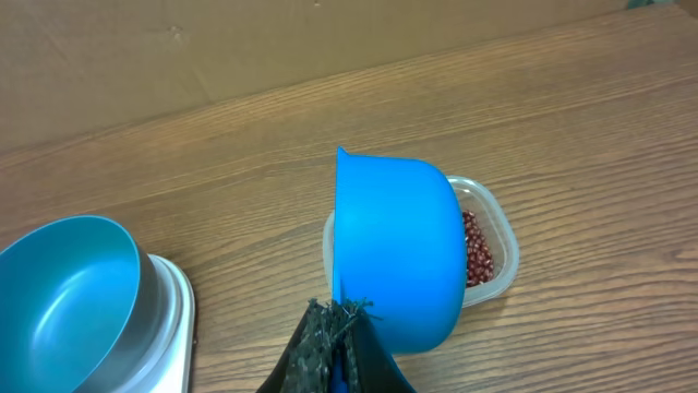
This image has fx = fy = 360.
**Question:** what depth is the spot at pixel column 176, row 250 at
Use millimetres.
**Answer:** It's roughly 412 mm from the lens.

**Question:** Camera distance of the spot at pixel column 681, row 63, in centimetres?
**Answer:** Roughly 46.3 cm.

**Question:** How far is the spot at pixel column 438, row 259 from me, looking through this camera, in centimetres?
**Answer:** Approximately 10.2 cm.

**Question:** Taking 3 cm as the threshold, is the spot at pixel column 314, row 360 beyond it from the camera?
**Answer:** yep

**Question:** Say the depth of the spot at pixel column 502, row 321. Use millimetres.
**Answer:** Close to 322 mm.

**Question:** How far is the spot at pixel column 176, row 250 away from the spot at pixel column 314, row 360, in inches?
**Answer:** That's roughly 15.8 in.

